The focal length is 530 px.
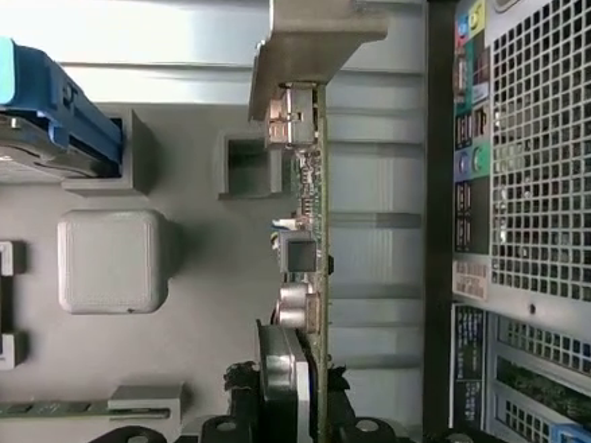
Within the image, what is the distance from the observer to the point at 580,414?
19.0 centimetres

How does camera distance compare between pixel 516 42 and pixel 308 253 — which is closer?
pixel 308 253

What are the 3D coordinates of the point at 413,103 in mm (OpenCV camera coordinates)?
(66, -66, 303)

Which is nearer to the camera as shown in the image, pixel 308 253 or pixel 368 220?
pixel 308 253

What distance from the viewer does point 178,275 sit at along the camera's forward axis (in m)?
0.283

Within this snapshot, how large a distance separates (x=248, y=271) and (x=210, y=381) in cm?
6.3

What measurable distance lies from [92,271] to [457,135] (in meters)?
0.210

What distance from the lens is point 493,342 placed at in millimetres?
284

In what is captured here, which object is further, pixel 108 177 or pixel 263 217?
pixel 263 217

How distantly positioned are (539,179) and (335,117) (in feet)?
0.392

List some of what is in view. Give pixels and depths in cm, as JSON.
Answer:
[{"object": "gpu", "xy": [313, 237], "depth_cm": 14.3}, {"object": "tray", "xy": [193, 345], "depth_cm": 28.3}, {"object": "case", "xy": [562, 170], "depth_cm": 19.9}]

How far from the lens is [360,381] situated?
11.75 inches

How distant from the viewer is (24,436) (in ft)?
0.886

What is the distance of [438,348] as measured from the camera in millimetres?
288

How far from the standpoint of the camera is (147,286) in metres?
0.143

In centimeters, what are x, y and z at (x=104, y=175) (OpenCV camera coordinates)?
(-8.8, -2.1, 23.9)

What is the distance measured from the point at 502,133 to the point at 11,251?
24.4 cm

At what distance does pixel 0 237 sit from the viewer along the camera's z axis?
0.270 m
